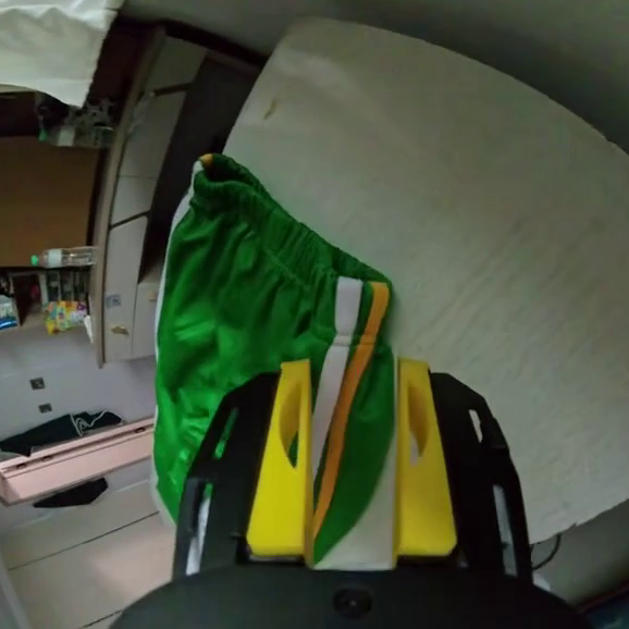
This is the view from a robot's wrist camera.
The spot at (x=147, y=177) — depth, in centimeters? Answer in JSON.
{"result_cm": 86.3}
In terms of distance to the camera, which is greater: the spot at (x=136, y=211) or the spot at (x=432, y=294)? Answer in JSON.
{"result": "spot at (x=136, y=211)"}
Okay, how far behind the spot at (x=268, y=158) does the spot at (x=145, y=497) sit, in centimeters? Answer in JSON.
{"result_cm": 274.9}
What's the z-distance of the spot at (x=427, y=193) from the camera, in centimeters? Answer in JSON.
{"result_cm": 15.5}
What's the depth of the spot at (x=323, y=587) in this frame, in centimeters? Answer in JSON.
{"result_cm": 4.0}
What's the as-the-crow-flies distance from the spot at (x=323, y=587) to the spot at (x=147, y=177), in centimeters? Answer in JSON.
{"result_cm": 109.3}
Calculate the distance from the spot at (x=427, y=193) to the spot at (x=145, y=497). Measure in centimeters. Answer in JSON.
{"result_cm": 419.2}
